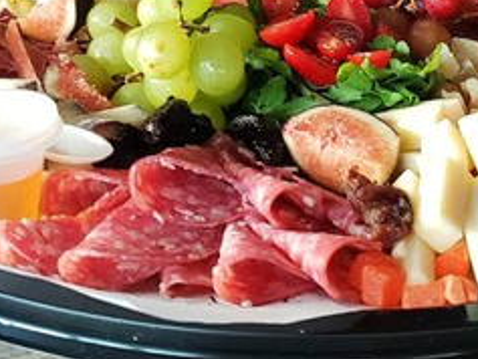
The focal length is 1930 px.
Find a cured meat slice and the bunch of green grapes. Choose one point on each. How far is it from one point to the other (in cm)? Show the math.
Cured meat slice: pixel (134, 249), depth ≈ 75.4 cm
Bunch of green grapes: pixel (176, 39), depth ≈ 84.4 cm
Difference across the image ≈ 8.4 cm
Depth difference = 84.4 − 75.4 = 9.0 cm
Total distance = √(difference across the image² + depth difference²) = √(8.4² + 9.0²) = 12.3 cm
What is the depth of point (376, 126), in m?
0.824
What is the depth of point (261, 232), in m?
0.769
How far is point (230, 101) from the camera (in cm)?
87.2
